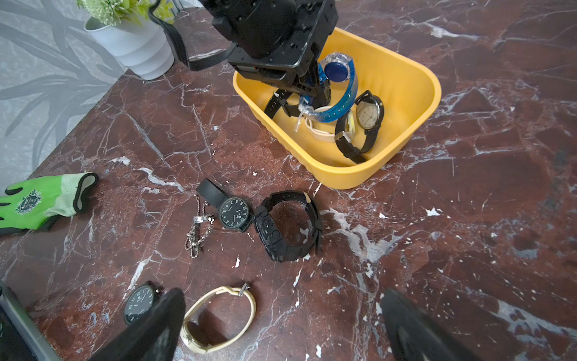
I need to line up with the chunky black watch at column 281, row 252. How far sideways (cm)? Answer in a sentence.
Lining my fingers up with the chunky black watch at column 281, row 252 takes a sideways move of 0.2 centimetres left.
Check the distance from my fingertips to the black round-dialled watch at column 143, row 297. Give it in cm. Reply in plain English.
Straight-line range from the fingertips to the black round-dialled watch at column 143, row 297: 23.8 centimetres.
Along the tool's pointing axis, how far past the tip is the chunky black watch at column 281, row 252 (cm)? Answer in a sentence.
The fingertips would draw level with the chunky black watch at column 281, row 252 after a forward move of 8.5 centimetres.
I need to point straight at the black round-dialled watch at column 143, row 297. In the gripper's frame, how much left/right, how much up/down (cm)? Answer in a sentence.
To line the gripper up with the black round-dialled watch at column 143, row 297 in its own frame, it should move 16.8 centimetres left and 13.7 centimetres down.
